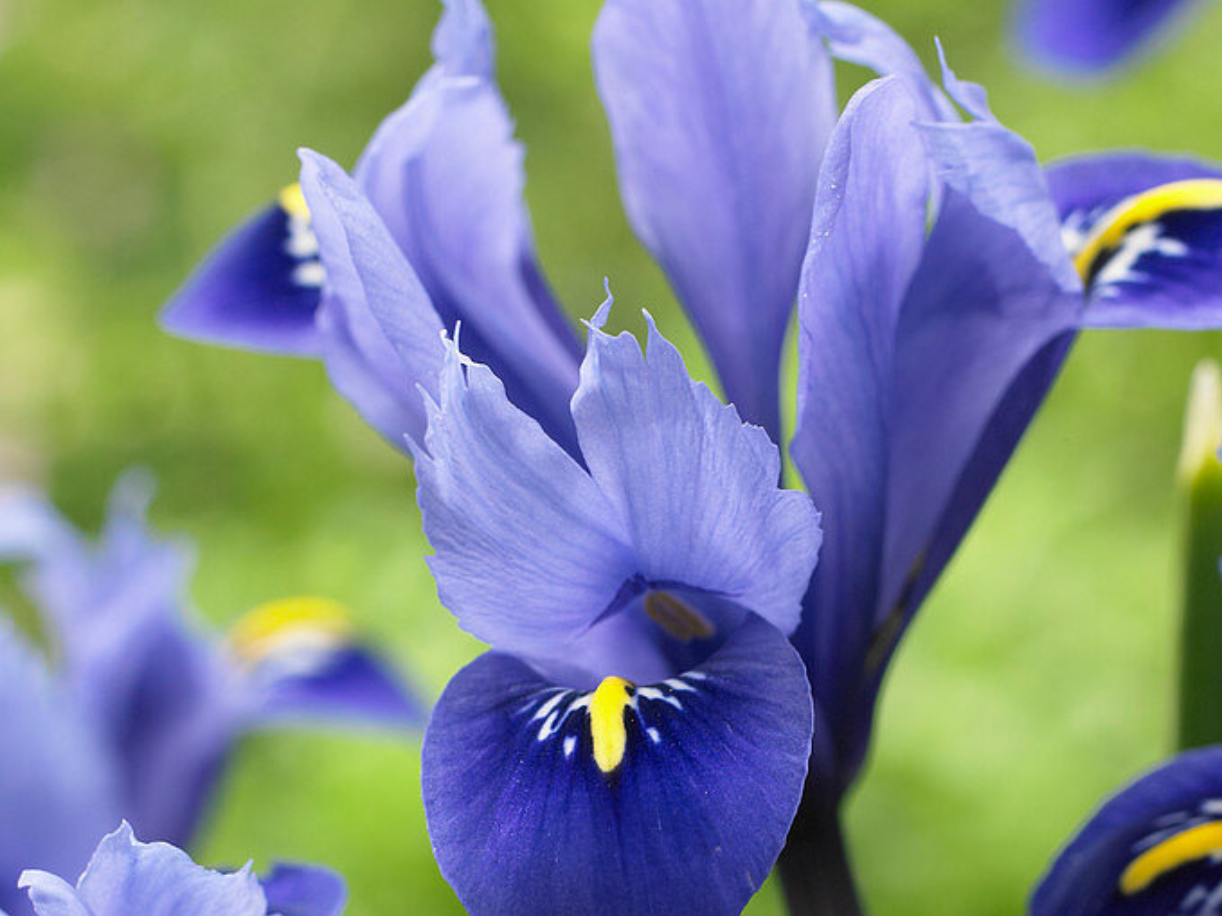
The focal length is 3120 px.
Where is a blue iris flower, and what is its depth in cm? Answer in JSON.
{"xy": [672, 475], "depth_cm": 21.8}
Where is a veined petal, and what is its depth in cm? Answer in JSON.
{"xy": [717, 139], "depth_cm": 24.7}
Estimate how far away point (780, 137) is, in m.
0.247
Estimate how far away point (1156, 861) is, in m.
0.231
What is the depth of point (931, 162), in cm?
23.1
